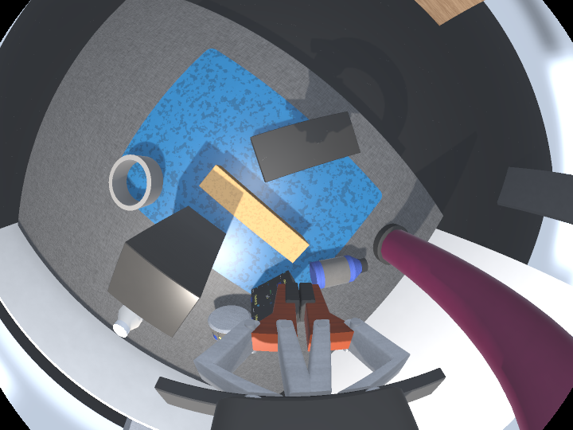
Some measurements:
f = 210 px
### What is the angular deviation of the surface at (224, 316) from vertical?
approximately 0°

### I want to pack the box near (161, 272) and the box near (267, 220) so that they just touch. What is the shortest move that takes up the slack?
approximately 5cm

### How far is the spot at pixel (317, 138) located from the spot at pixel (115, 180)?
approximately 35cm

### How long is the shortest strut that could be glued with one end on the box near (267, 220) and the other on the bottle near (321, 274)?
approximately 4cm

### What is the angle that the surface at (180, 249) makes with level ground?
approximately 90°

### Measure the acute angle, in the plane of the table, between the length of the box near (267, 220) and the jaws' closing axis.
approximately 40°

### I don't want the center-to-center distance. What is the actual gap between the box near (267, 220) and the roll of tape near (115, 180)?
approximately 8cm

